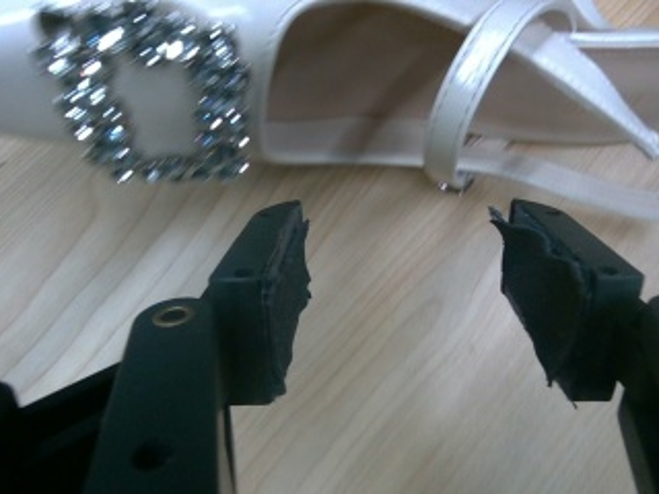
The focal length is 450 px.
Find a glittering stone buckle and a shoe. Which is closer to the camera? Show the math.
Glittering stone buckle: at (99, 33), depth ≈ 10.5 cm
Shoe: at (338, 83), depth ≈ 16.3 cm
Compare the depths: 10.5 < 16.3
Closer to the camera: glittering stone buckle
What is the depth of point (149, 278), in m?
0.164
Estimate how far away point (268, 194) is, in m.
0.172
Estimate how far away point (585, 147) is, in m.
0.184
